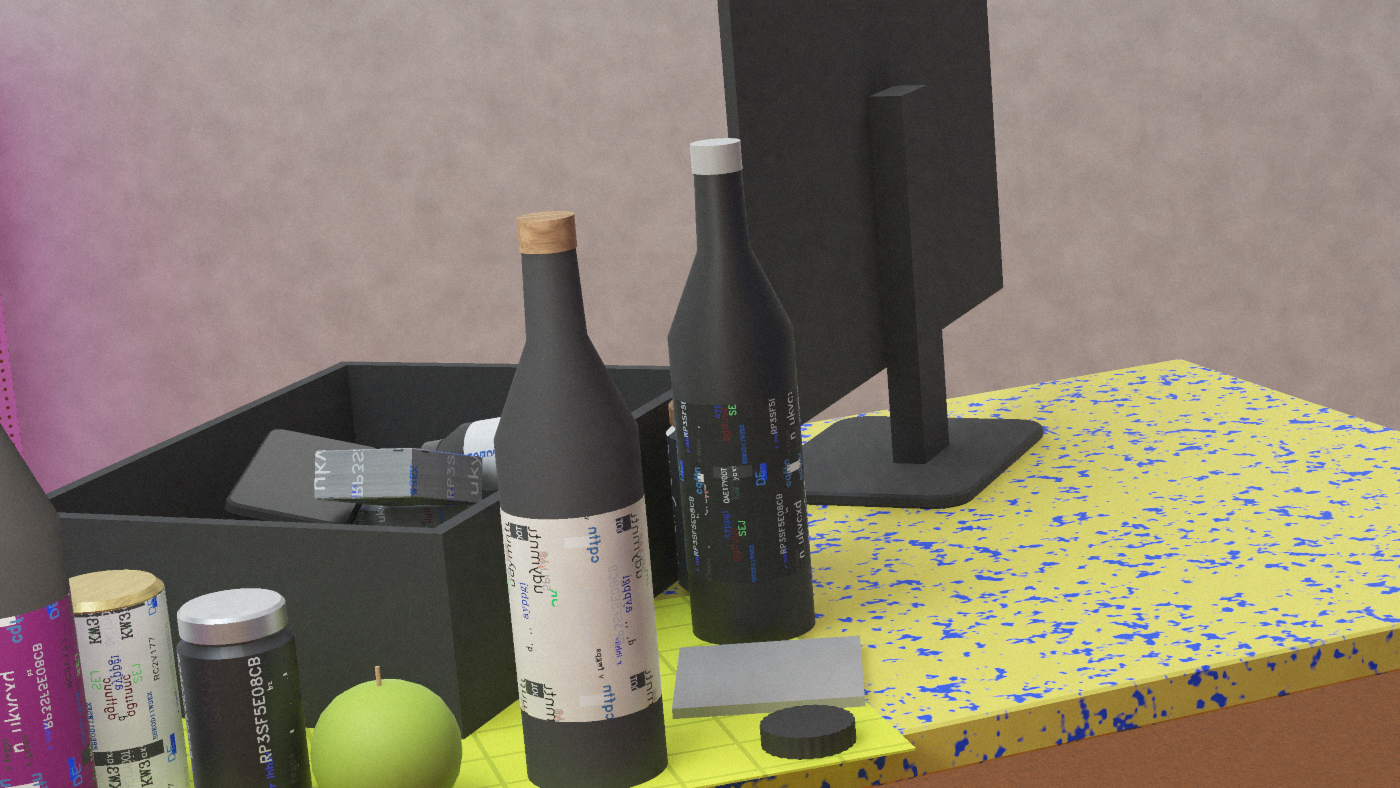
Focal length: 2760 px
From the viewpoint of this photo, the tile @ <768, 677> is 158 centimetres away.
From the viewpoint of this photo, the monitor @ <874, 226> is 198 centimetres away.
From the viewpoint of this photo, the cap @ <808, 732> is 147 centimetres away.
